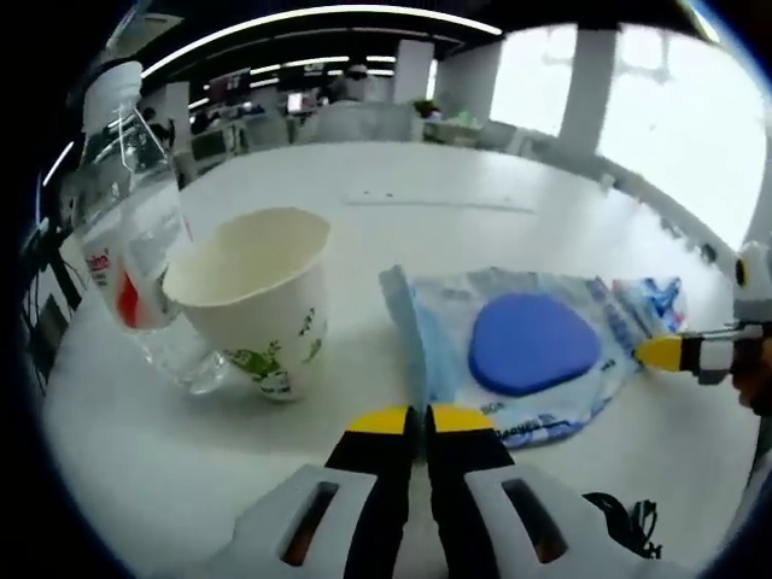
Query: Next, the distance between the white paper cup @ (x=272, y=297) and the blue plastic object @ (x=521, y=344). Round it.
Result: 14 cm
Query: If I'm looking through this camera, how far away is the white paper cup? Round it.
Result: 7 cm
